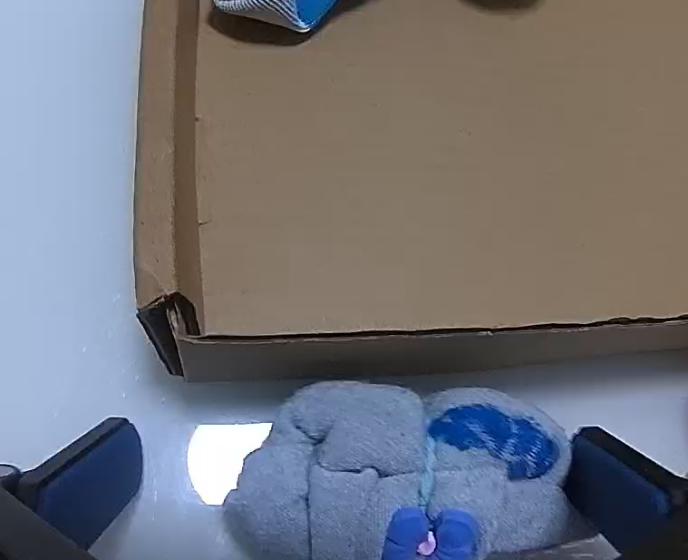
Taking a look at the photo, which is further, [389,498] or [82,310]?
[82,310]

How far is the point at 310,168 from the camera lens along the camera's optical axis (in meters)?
0.185

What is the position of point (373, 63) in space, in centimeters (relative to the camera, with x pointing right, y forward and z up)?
(0.9, 20.2, 6.7)

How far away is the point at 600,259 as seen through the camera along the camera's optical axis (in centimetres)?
19.2

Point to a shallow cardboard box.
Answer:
[172,115]

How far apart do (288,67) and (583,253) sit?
0.103 metres

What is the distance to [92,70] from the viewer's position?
19.0 centimetres

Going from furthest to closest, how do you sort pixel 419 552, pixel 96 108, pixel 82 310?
pixel 96 108, pixel 82 310, pixel 419 552

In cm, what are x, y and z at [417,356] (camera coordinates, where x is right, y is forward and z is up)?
(1.7, 15.3, -1.7)

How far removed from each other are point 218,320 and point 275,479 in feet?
0.160

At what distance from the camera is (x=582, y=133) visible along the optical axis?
0.208m

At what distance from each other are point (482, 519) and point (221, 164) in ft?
0.372

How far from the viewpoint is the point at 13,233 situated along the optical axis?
0.168 meters

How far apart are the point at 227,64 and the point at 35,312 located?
3.53 inches

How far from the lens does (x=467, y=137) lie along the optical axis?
0.650 feet

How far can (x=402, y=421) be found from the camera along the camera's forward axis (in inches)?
5.22

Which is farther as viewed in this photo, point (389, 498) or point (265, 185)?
point (265, 185)

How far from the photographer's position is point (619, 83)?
220 mm
